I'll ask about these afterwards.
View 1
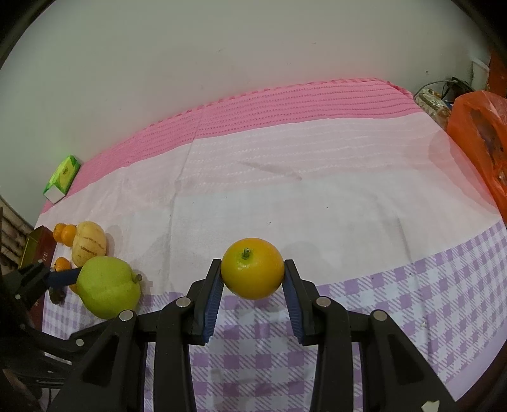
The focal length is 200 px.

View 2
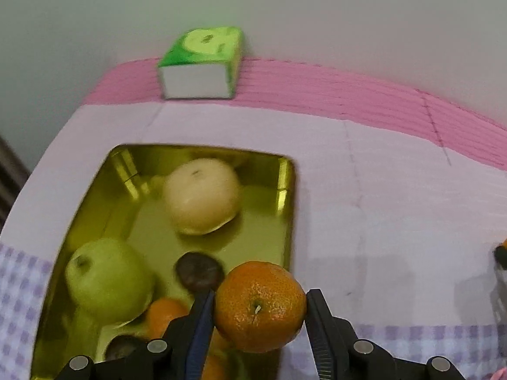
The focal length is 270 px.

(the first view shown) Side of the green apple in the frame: left.
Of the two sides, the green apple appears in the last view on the left.
